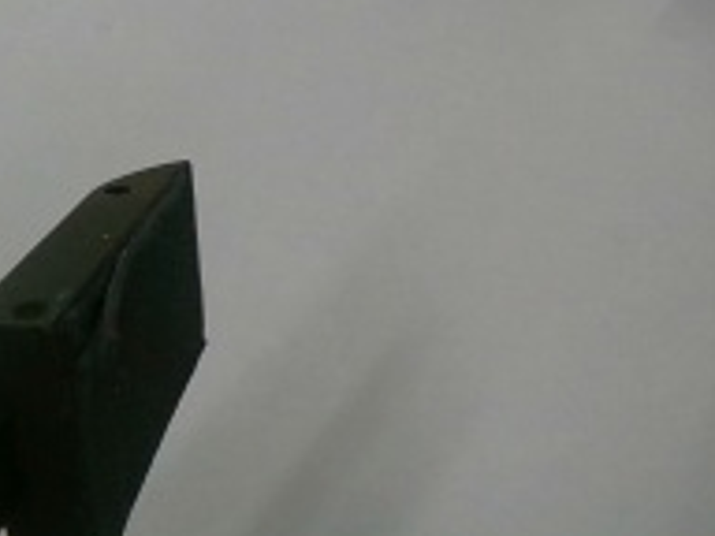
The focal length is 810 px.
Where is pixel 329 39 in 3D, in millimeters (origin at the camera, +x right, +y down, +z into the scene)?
(-8, -65, 226)

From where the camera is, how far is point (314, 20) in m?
0.230

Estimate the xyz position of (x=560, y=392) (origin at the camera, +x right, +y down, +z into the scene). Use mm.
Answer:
(45, 27, 178)

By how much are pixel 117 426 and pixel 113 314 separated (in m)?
0.011

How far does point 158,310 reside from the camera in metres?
0.089

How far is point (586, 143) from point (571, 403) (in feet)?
0.257

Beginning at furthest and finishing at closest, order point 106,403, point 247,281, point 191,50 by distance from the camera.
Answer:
point 191,50, point 247,281, point 106,403

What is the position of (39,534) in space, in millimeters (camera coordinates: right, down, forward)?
(-29, 24, 76)

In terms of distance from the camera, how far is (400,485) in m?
0.163

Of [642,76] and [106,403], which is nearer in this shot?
[106,403]

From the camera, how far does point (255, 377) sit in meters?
0.171

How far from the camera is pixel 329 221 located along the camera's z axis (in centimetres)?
19.4

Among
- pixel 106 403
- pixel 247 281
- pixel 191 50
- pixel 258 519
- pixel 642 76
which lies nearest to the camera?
pixel 106 403

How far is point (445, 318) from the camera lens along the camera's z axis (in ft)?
0.604

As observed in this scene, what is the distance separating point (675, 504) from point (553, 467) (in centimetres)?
2.7

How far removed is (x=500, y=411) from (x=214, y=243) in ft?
0.242

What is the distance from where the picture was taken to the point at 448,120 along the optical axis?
21.6 cm

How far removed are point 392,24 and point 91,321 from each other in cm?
18.1

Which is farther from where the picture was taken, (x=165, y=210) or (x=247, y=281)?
(x=247, y=281)

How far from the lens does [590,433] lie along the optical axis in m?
0.174

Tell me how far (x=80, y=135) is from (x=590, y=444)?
138mm

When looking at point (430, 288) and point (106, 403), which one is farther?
point (430, 288)

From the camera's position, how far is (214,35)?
8.70 inches
